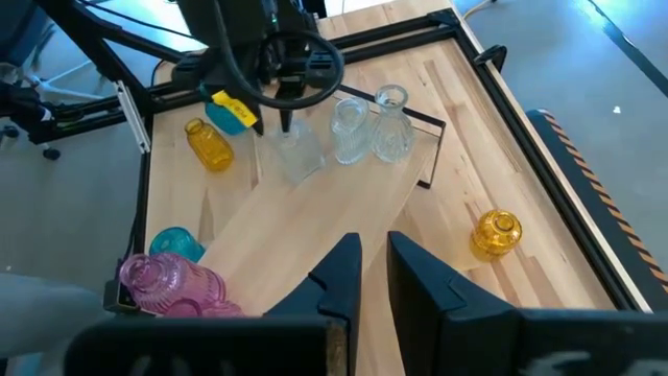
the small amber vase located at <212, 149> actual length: 11.6 centimetres.
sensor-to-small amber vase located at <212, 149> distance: 64.4 centimetres.
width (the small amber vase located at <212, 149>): 5.7 centimetres.
